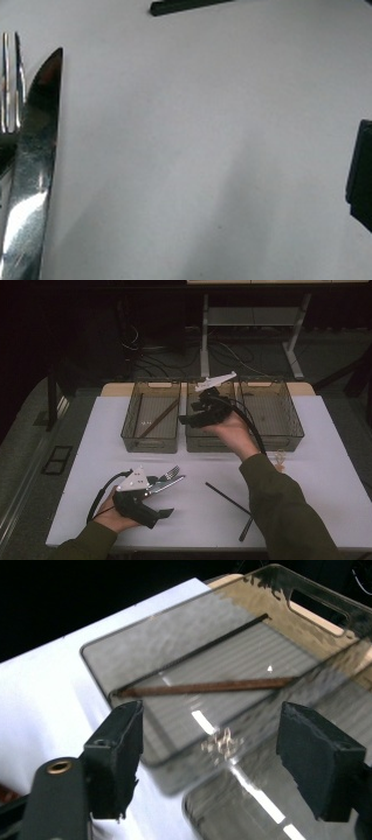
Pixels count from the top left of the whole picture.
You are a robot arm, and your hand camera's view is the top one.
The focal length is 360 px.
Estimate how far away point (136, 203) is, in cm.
13.4
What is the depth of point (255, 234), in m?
0.131
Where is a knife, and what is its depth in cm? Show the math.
Pixel: (32, 158)
Edge pixels: (11, 175), (49, 179)
Apparent size = √((49 - 11)² + (179 - 175)²) = 38 px
True size ≈ 1.4 cm
Distance = focal length × true size / apparent size = 360 × 1.4 / 38 = 13.3 cm
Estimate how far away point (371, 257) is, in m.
0.130
